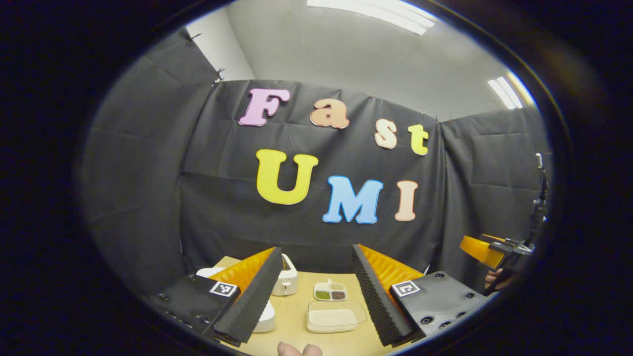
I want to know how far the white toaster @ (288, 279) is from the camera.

It's roughly 21.2 in from the lens.

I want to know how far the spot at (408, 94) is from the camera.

It's roughly 78.4 in from the lens.

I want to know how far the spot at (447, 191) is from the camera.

It's roughly 35.8 in from the lens.

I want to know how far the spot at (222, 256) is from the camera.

It's roughly 29.5 in from the lens.

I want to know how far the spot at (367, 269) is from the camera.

It's roughly 4.0 in from the lens.

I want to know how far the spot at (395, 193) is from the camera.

It's roughly 36.1 in from the lens.

